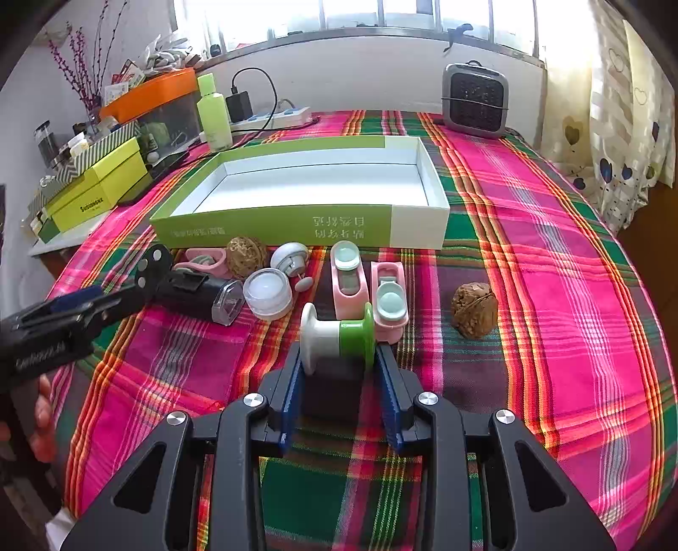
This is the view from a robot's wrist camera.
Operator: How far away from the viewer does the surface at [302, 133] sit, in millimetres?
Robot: 389 mm
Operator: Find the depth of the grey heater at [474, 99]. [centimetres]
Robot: 30.6 cm
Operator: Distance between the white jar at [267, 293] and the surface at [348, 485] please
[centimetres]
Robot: 10.6 cm
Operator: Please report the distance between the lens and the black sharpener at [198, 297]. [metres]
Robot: 0.140 m
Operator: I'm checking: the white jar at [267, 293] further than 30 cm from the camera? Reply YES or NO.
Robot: NO
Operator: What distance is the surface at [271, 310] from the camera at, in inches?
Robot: 5.6 in
